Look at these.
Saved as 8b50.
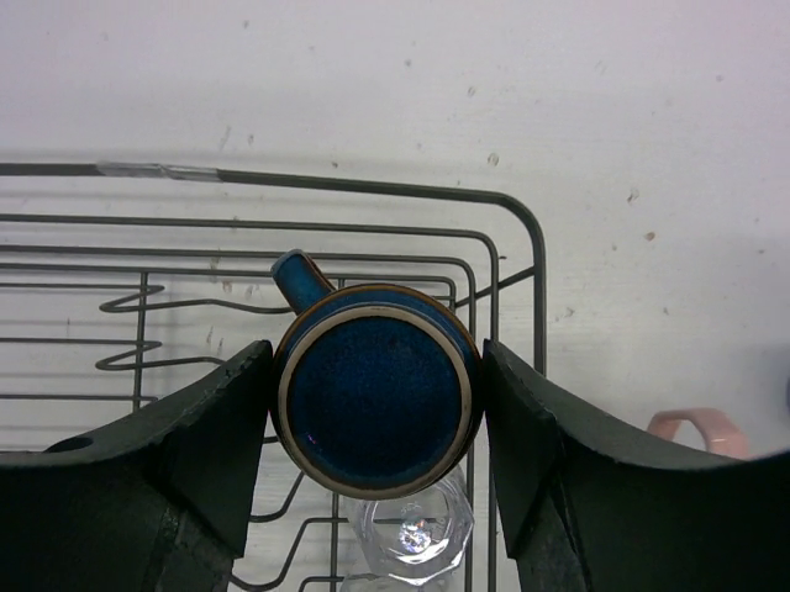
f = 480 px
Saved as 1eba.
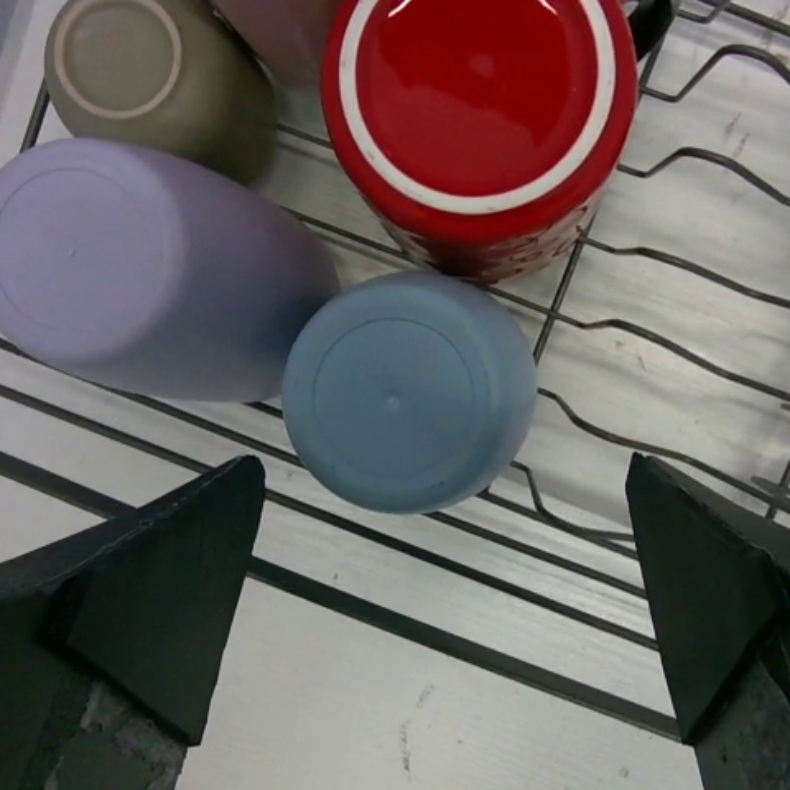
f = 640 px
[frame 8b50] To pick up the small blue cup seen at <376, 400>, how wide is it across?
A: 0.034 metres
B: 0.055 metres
B: 0.055 metres
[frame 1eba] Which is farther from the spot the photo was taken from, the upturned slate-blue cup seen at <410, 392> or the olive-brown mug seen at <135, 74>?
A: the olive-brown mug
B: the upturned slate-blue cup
A: the olive-brown mug
